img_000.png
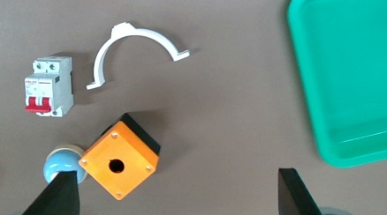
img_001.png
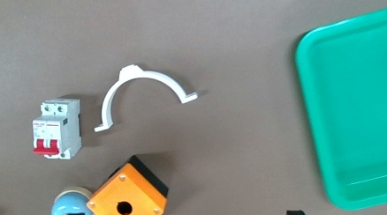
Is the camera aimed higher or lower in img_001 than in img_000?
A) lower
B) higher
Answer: B
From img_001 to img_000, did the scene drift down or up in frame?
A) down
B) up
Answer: B
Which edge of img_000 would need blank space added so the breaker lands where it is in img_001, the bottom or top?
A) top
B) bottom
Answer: A
